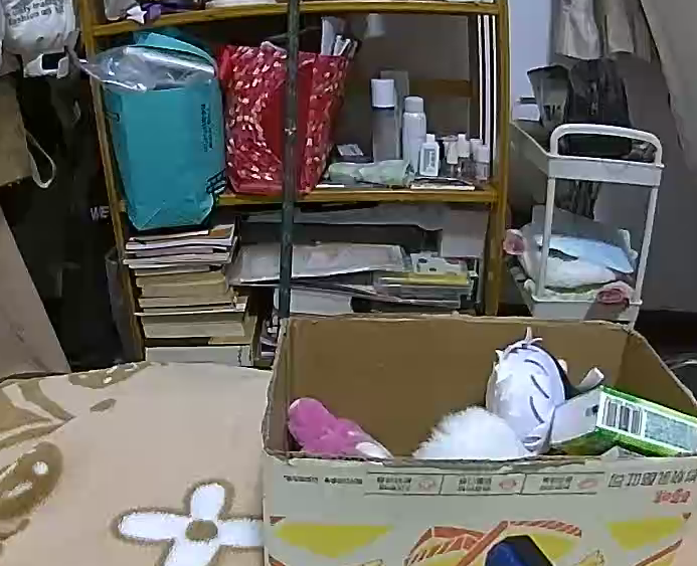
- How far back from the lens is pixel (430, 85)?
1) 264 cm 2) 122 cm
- 2) 122 cm
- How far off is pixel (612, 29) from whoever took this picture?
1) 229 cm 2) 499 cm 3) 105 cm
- 3) 105 cm
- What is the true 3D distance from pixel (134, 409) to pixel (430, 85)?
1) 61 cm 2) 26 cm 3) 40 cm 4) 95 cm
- 4) 95 cm
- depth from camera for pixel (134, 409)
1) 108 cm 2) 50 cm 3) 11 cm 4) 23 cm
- 2) 50 cm
